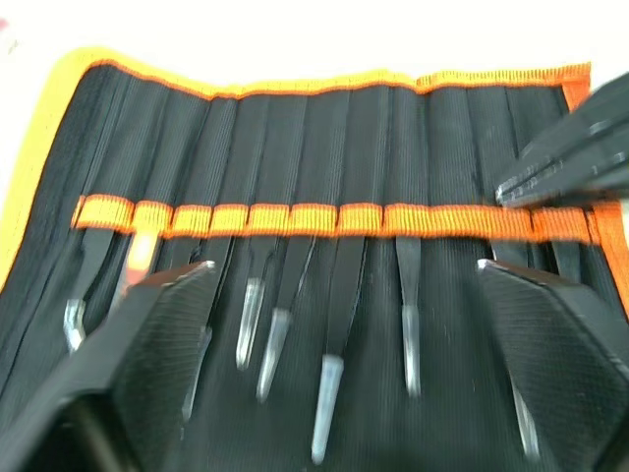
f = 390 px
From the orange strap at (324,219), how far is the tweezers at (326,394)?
roughly 5 centimeters
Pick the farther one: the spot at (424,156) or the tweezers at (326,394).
the spot at (424,156)
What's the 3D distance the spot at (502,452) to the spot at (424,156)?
roughly 9 centimeters
